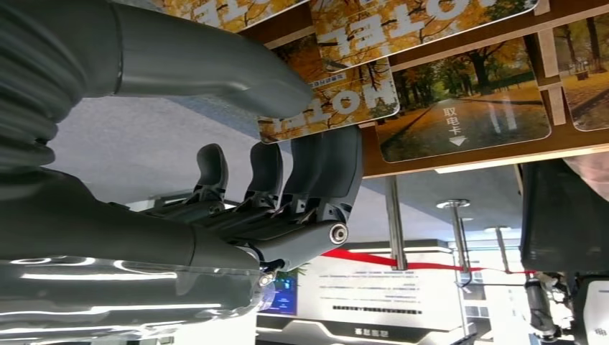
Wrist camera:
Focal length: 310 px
From the lens, the spot at (x=298, y=24) is about 9.1 centimeters away.
